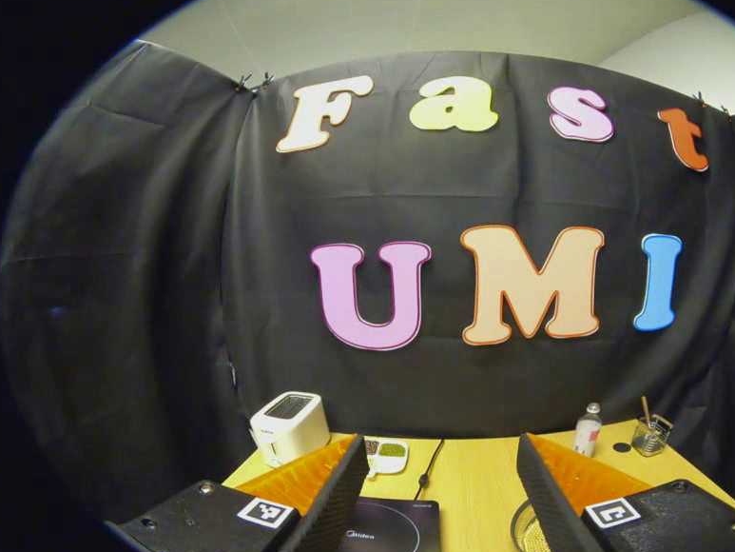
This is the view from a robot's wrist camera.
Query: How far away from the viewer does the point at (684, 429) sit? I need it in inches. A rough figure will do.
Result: Approximately 15 in.
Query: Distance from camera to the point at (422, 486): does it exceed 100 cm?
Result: No.
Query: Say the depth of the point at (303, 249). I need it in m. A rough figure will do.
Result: Approximately 0.81 m.
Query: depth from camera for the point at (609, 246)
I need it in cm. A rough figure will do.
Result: Approximately 55 cm.
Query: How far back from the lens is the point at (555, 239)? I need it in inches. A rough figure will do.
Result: Approximately 23 in.
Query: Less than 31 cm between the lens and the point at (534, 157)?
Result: No.
